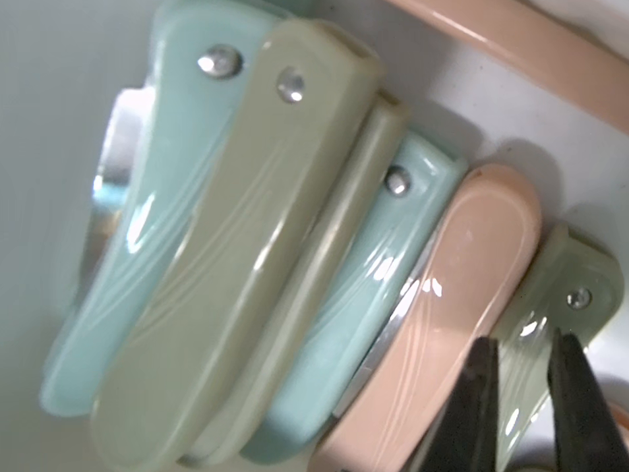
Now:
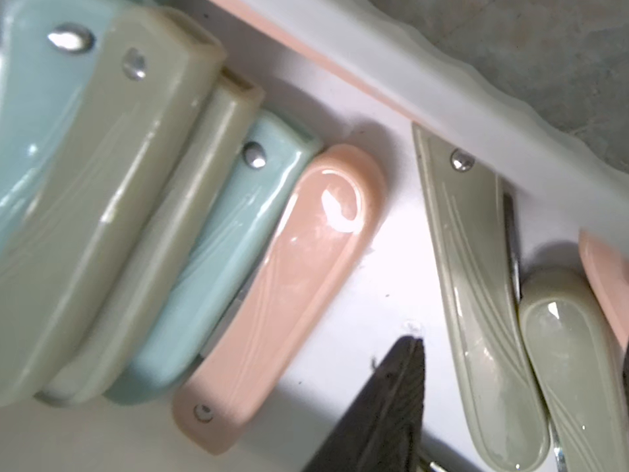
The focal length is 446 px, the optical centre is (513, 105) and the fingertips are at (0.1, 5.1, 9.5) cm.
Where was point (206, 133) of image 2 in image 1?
[357, 159]
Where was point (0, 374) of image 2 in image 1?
[147, 438]
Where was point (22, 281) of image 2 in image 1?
[168, 336]
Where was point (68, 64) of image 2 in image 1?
[216, 91]
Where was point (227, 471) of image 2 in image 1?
out of view
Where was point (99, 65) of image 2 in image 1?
[249, 90]
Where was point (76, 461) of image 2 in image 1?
out of view
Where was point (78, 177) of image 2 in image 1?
[230, 217]
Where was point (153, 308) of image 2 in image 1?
[296, 359]
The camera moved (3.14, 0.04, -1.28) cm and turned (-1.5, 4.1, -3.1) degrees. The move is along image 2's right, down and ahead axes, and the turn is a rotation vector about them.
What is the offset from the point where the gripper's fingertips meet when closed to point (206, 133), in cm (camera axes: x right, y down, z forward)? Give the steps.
Match in image 1: (357, 159)
Lens distortion: small
With the camera's turn undone = (357, 159) rotated by (1.5, -4.1, 3.1) degrees = (318, 139)
Parallax in x = 318 - 206 = 112 px
Pixels from centre = 318 - 513 = -195 px
Depth = (focal length * move right - pixels from centre * move ahead) / parallax = (446 * 3.14 - (-195) * (-1.28)) / 112 = (1400.44 - 249.6) / 112 = 1150.84 / 112 = 10.3 cm
Right of the camera = (x - centre x) * depth / focal length = (206 - 513) * 10.3 / 446 = -7.1 cm
Down from the camera = (y - centre y) * depth / focal length = (133 - 105) * 10.3 / 446 = 0.6 cm
Offset = (right, down, depth) - fingertips = (-7.1, 0.6, 10.3) - (0.1, 5.1, 9.5) = (-7.2, -4.5, 0.8) cm
Is that point where the fingertips would close? no
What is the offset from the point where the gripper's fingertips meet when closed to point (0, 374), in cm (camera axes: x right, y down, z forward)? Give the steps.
Match in image 1: (147, 438)
Lens distortion: small
With the camera's turn undone = (147, 438) rotated by (1.5, -4.1, 3.1) degrees = (80, 419)
Parallax in x = 80 - 0 = 80 px
Pixels from centre = 80 - 513 = -433 px
Depth = (focal length * move right - pixels from centre * move ahead) / parallax = (446 * 3.14 - (-433) * (-1.28)) / 80 = (1400.44 - 554.24) / 80 = 846.2 / 80 = 10.6 cm
Right of the camera: about -12.2 cm
Down from the camera: about 6.0 cm
Offset = (right, down, depth) - fingertips = (-12.2, 6.0, 10.6) - (0.1, 5.1, 9.5) = (-12.3, 0.9, 1.1) cm
Is that point where the fingertips would close? no
